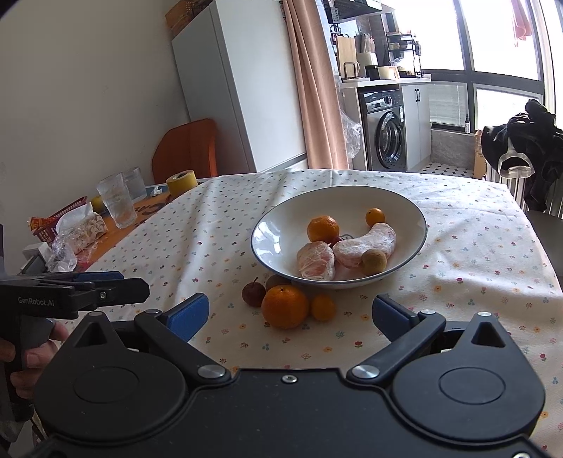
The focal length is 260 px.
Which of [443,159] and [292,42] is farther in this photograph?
[443,159]

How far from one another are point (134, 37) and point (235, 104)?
2.696ft

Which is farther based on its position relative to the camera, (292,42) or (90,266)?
(292,42)

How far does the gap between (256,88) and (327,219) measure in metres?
0.95

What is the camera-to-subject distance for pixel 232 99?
998 millimetres

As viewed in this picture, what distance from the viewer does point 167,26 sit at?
3.401 ft

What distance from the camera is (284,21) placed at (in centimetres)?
97.6

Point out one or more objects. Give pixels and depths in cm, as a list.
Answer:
- floral-cloth desk [475,254]: 24.9 cm

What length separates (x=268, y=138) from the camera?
113.2 centimetres

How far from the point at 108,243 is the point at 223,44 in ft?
2.92

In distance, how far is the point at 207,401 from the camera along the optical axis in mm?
46

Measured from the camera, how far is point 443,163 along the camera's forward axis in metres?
2.35

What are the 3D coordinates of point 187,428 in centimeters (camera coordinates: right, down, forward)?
(-1.9, 3.8, 3.7)

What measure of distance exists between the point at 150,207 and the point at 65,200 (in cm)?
84.2

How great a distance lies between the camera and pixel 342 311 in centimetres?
23.6

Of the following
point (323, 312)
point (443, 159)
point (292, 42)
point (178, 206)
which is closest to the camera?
point (323, 312)

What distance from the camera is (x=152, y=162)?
1280mm

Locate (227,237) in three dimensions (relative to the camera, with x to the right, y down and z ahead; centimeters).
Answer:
(-9.6, 0.8, 39.9)
